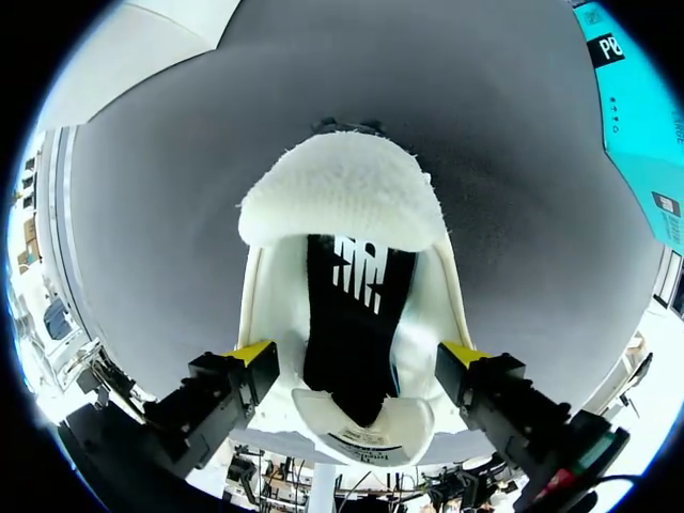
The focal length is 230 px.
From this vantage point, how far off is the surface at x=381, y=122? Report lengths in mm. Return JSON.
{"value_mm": 127}

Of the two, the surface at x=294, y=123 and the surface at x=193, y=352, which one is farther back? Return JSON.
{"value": "surface at x=193, y=352"}

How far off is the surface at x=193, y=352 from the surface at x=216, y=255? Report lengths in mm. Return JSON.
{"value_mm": 166}

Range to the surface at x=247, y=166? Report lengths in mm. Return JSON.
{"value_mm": 139}

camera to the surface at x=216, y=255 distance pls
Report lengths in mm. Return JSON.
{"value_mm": 167}

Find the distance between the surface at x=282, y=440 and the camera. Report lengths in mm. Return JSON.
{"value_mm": 303}

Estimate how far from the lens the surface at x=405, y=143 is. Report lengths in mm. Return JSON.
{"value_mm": 132}

